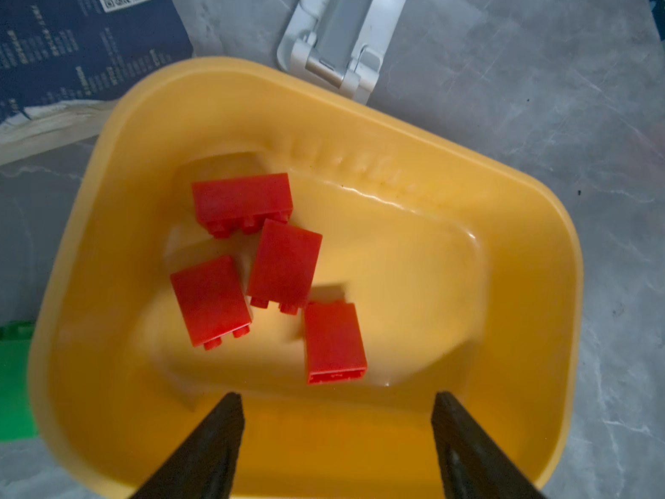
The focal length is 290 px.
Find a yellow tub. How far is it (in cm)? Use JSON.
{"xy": [452, 252], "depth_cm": 21.4}
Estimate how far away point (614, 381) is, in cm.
25.5
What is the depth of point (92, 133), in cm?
15.7
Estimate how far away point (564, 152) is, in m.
0.257
